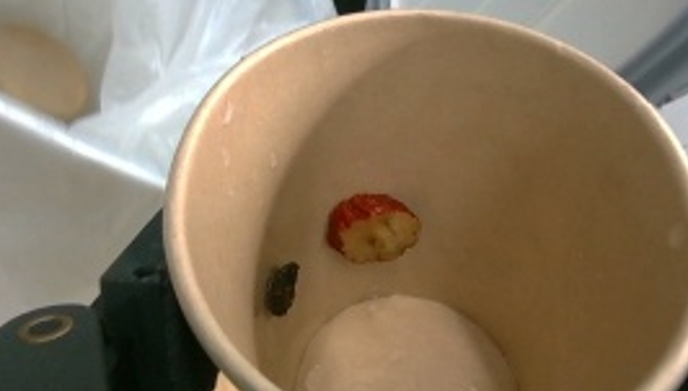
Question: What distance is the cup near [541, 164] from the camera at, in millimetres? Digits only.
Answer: 101

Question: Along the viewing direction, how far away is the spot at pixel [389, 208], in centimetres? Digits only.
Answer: 13.2

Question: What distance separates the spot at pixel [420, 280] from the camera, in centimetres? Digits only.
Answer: 15.8

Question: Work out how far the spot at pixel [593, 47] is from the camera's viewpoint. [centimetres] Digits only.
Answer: 16.8

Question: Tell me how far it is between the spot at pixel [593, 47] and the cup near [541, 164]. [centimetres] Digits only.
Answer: 8.7

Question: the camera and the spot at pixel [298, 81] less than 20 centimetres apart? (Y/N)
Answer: Y

